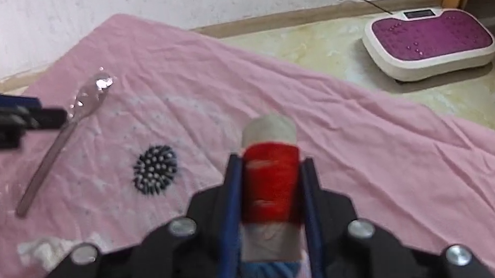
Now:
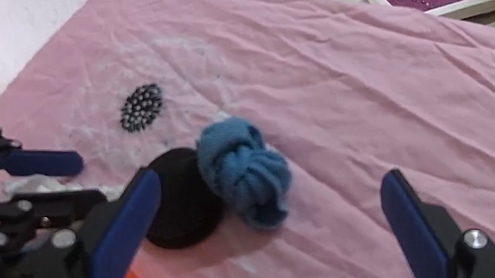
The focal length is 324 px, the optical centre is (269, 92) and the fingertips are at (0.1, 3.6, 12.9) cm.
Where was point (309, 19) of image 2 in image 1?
[322, 102]
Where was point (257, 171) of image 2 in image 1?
[275, 265]
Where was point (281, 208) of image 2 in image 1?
out of view
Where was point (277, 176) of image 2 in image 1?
[291, 268]
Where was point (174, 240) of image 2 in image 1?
out of view
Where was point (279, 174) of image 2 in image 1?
[293, 267]
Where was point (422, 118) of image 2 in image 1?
[416, 218]
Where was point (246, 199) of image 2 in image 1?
out of view
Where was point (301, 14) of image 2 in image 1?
[315, 96]
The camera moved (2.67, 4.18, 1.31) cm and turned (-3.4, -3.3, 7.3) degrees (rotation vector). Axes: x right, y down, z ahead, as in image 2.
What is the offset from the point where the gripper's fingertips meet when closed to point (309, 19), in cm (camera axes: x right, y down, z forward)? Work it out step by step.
In image 1: (322, 102)
Lens distortion: small
With the camera's turn undone = (322, 102) rotated by (3.4, 3.3, -7.3) degrees = (341, 75)
Disparity in y = 75 − 19 = 56 px
Pixels from centre = 75 − 92 = -17 px
Depth = (focal length × move down − pixels from centre × move ahead) / disparity = (324 × 4.18 − (-17) × 1.31) / 56 = (1354.32 − (-22.27)) / 56 = 1376.59 / 56 = 24.6 cm
Right of the camera = (x − centre x) × depth / focal length = (309 − 269) × 24.6 / 324 = 3.0 cm
Down from the camera = (y − centre y) × depth / focal length = (19 − 92) × 24.6 / 324 = -5.5 cm
From the fingertips = (right, down, depth) − fingertips = (3.0, -5.5, 24.6) − (0.1, 3.6, 12.9) = (2.9, -9.1, 11.7) cm
Between the fingers? no
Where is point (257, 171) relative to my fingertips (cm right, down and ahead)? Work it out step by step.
In image 1: (275, 265)
Lens distortion: too large to triangulate
Depth by eye ≈ 13.6 cm
Right of the camera = (x − centre x) × depth / focal length = (257 − 269) × 13.6 / 324 = -0.5 cm
Down from the camera = (y − centre y) × depth / focal length = (171 − 92) × 13.6 / 324 = 3.3 cm
From the fingertips = (right, down, depth) − fingertips = (-0.5, 3.3, 13.6) − (0.1, 3.6, 12.9) = (-0.6, -0.3, 0.7) cm
Between the fingers? maybe
